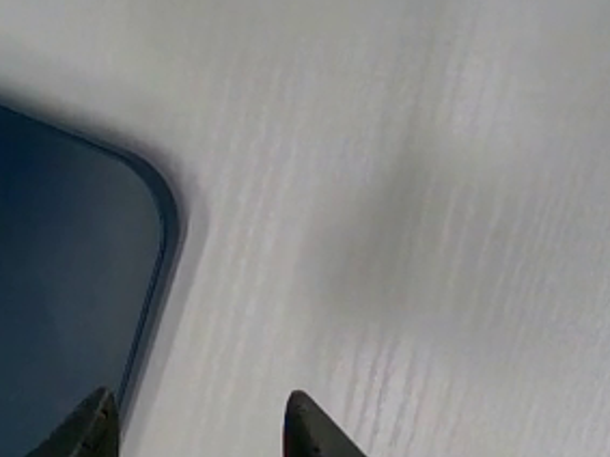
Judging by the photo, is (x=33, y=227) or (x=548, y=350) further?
(x=33, y=227)

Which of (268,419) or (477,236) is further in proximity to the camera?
(268,419)

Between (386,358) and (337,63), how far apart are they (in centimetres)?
7.9

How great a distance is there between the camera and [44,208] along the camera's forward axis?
25.0 centimetres

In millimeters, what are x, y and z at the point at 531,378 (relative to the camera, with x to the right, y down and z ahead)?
(57, 39, 220)

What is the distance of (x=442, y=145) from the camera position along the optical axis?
0.718ft

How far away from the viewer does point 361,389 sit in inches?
9.13

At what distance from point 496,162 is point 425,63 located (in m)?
0.030

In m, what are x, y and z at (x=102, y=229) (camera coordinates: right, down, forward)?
(-0.060, 0.000, 0.245)

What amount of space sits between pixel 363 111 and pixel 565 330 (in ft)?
0.246

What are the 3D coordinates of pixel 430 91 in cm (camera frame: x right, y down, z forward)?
(3.0, -3.3, 21.8)

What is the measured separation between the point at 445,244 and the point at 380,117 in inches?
1.43

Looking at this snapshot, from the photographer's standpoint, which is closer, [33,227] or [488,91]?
[488,91]

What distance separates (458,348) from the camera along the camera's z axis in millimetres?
224

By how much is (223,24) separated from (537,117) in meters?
0.084

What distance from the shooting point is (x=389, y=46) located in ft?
0.720

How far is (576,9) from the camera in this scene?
20.8cm

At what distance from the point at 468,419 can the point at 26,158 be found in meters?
0.148

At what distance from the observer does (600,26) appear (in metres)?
0.207

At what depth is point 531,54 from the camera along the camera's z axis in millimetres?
211

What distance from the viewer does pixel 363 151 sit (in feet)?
0.736
